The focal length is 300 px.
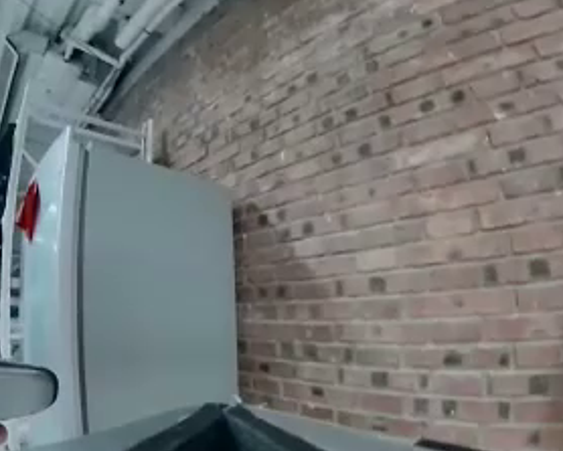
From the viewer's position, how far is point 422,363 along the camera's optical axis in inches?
26.29

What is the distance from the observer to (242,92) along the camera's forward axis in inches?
45.75

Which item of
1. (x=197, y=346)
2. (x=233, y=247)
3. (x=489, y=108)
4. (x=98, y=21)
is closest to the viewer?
(x=489, y=108)

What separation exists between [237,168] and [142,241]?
520 mm

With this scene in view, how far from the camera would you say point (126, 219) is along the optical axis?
2.201ft

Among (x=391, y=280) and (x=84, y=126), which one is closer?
(x=391, y=280)

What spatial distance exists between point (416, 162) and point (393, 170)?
0.06 m

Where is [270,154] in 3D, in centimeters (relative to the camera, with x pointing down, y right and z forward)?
(-24.0, -3.4, 103.6)

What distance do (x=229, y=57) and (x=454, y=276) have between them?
117.3cm

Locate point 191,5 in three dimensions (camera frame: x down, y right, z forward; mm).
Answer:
(-1187, -426, 1417)

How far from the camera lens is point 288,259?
3.070 feet

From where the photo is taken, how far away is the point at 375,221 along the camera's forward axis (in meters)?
0.80

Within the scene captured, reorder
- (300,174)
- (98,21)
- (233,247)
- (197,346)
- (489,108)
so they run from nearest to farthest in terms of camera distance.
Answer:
(489,108)
(197,346)
(300,174)
(233,247)
(98,21)

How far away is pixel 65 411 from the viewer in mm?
456

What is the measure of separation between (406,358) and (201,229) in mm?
647

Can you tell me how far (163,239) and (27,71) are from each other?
1.95 meters

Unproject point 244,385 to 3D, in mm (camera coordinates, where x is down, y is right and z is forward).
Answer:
(544, -114, 953)

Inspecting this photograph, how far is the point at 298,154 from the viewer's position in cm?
96.8

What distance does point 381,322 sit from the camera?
2.440 ft

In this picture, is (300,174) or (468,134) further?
(300,174)

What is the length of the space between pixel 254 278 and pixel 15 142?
3.439 feet

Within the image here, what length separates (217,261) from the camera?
90.5cm

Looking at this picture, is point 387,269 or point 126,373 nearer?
point 126,373
